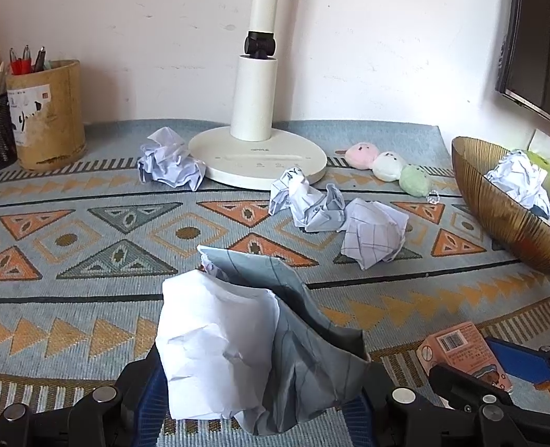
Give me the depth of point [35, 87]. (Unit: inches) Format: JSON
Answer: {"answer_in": 9.5}
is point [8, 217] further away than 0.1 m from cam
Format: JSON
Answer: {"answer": true}
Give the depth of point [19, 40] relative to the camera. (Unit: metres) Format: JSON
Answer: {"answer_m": 0.270}
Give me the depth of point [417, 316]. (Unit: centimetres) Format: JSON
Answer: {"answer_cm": 19.6}
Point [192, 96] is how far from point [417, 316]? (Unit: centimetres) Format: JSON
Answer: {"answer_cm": 36.6}
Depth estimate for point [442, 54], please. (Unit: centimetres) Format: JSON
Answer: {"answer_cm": 42.2}
